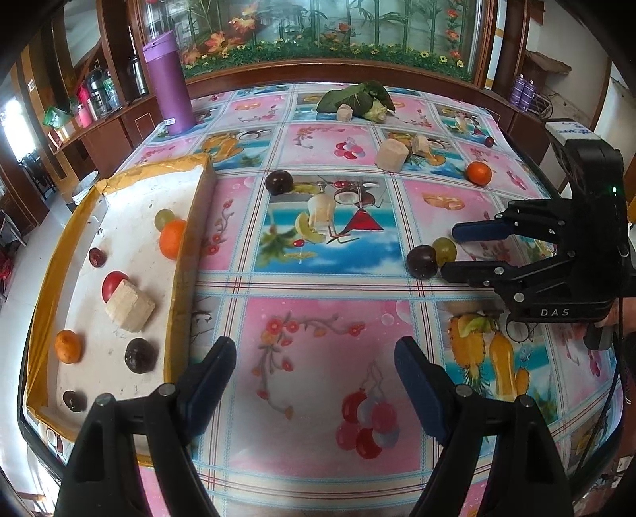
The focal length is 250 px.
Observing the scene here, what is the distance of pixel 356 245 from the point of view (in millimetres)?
203

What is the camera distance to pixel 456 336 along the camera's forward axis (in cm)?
15.6

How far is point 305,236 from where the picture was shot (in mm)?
209

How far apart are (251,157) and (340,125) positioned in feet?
0.500

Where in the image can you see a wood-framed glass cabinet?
(318, 40)

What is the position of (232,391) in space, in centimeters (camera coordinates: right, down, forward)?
(-5.4, 7.7, 14.1)

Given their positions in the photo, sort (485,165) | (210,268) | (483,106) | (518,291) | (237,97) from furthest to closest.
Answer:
(483,106) → (237,97) → (485,165) → (210,268) → (518,291)

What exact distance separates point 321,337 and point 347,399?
46 millimetres

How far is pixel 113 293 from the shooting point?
142mm

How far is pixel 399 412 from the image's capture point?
13.1cm

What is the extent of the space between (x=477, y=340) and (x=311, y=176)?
228 millimetres

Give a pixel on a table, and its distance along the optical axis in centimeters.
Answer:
(318, 278), 18.6 centimeters

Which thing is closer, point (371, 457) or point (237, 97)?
point (371, 457)

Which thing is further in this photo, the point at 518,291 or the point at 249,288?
the point at 249,288

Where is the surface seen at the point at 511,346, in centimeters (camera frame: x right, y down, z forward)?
(16.3, 6.0, 14.6)

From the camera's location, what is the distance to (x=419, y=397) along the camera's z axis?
78 mm

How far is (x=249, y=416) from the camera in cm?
13.2

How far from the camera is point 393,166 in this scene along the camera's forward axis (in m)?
0.248

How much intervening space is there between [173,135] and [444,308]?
515mm
